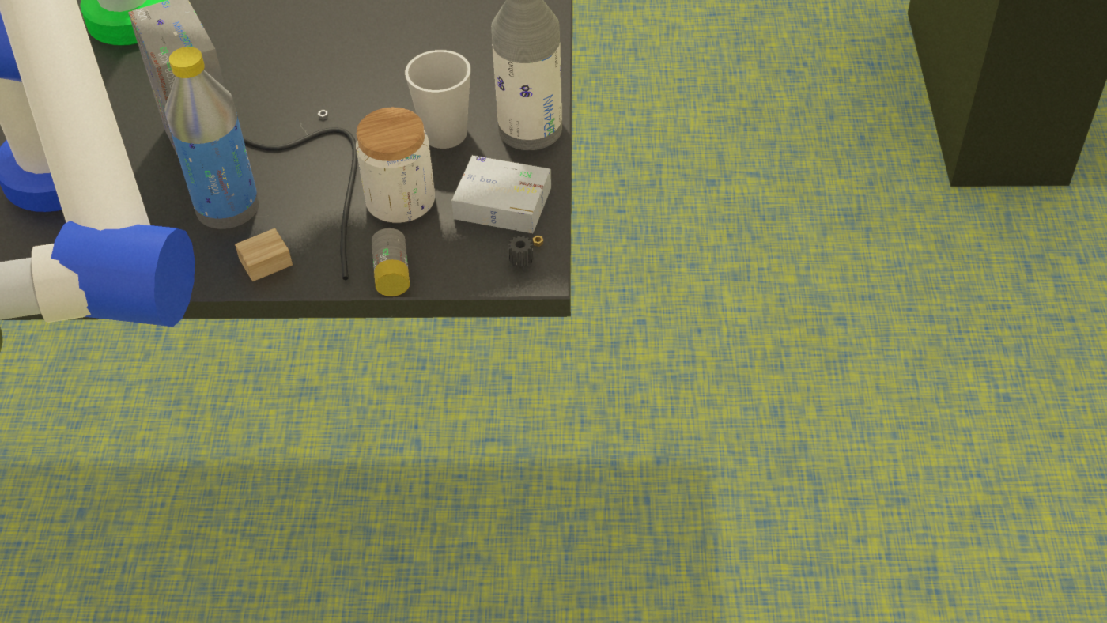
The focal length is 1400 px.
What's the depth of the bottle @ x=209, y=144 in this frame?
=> 1.33 m.
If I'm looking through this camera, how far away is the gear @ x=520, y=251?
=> 1.36 m.
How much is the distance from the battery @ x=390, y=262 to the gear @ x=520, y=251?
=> 0.13 m.
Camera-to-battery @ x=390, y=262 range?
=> 1.34 m.
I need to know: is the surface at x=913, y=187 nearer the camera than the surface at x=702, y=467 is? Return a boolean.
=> False
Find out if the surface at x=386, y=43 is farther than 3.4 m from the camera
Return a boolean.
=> False
